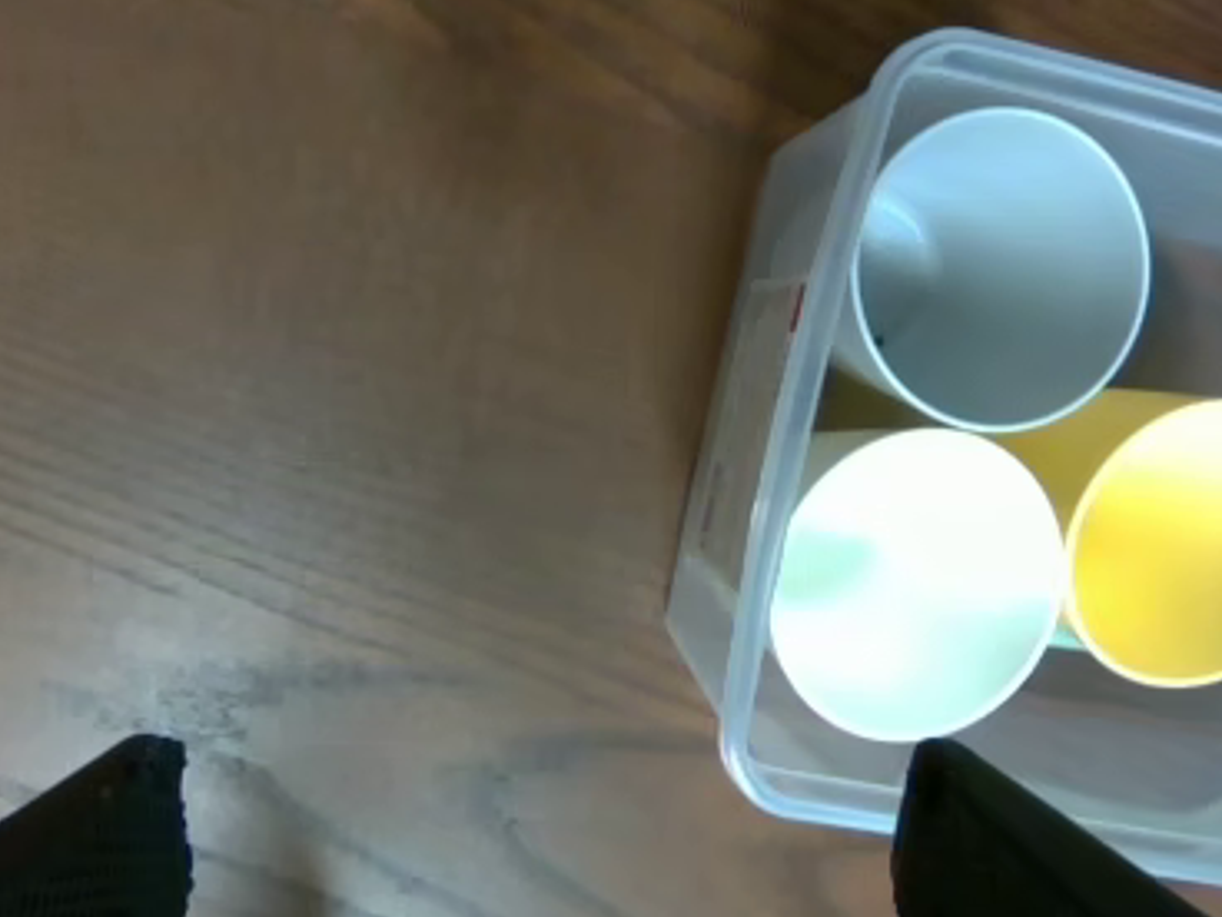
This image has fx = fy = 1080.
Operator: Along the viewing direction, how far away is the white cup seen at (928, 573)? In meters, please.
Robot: 0.266m
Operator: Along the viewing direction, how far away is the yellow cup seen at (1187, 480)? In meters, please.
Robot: 0.281m
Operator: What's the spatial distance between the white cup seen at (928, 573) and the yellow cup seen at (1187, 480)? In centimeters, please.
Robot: 7.9cm
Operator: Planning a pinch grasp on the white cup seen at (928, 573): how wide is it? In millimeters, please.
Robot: 69mm
